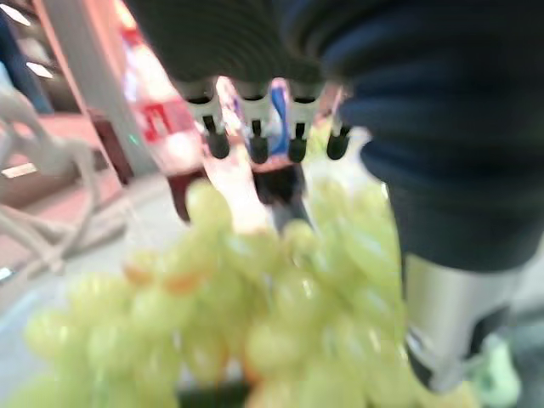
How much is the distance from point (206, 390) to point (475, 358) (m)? 0.097 meters.
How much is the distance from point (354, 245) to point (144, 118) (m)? 0.277 meters.
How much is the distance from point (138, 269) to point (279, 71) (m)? 0.105 meters.
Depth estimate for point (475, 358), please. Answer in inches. 2.5 inches.
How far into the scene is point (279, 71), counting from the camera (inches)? 3.5 inches.
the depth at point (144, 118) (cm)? 28.6 centimeters.
